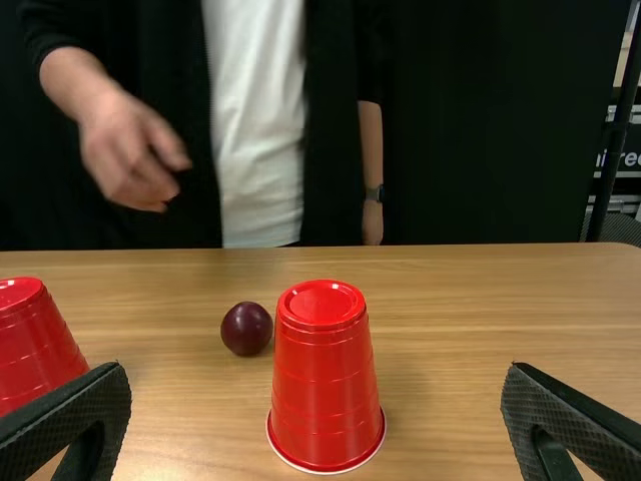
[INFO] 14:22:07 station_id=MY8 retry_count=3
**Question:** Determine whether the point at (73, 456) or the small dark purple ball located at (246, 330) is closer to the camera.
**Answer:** the point at (73, 456)

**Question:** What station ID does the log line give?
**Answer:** MY8

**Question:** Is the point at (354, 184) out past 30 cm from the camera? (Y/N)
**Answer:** Y

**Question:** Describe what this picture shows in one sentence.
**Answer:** Two upside-down red cups and a dark purple round object sit on a wooden table between a gripper's black fingers, with a person in dark clothing standing behind it.

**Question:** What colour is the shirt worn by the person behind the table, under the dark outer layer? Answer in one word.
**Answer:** White

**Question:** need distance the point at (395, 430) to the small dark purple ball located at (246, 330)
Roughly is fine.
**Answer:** about 16 cm

